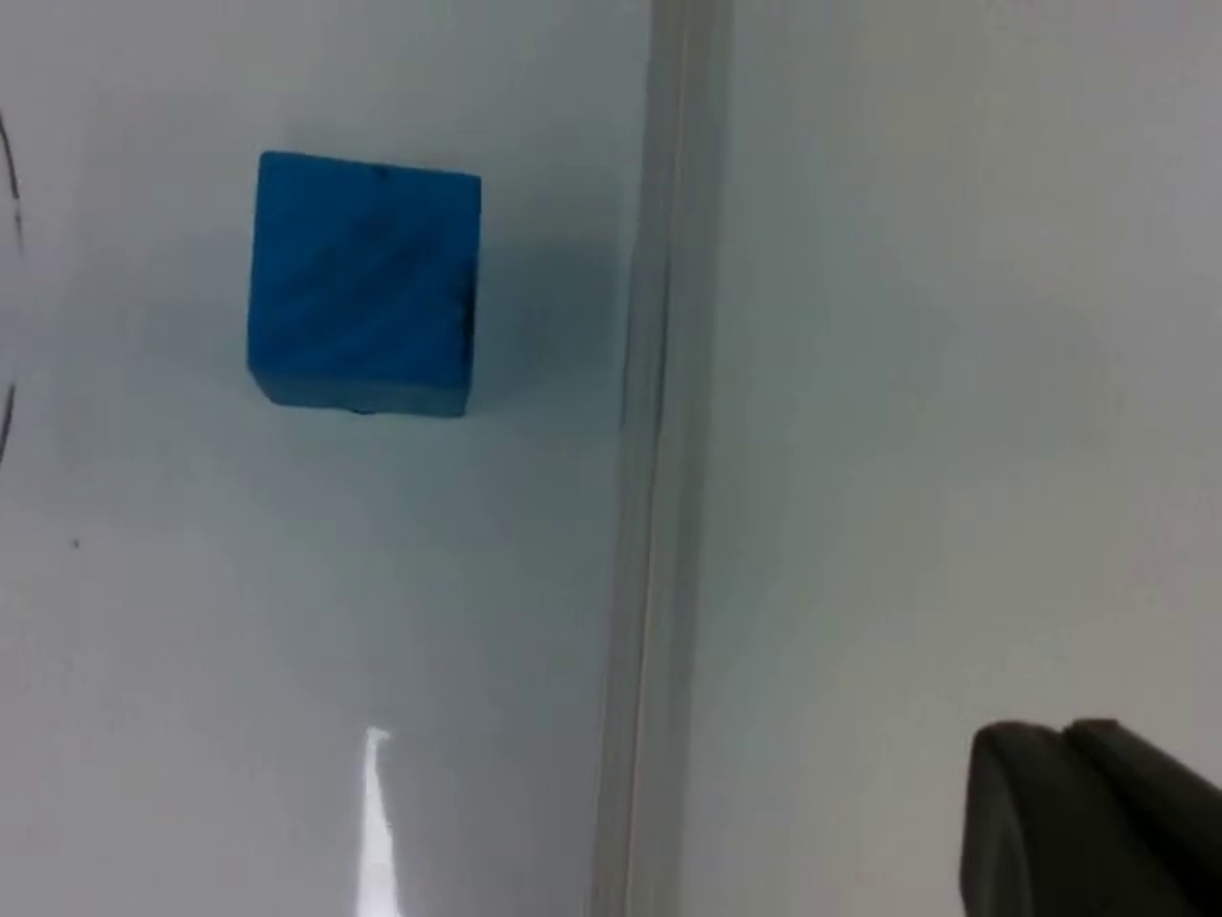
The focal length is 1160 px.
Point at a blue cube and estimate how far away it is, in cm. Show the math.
Position in the image: (367, 249)
Edge pixels: (253, 277), (474, 293)
Size in the image = sqrt((474 - 253)**2 + (293 - 277)**2) = 222 px
Physical size ~ 5.0 cm
Distance from the camera = focal length * physical size / size in the image = 1160 * 5.0 / 222 = 26.1 cm
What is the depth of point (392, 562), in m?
0.308
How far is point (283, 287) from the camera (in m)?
0.265
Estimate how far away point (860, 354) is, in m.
0.339
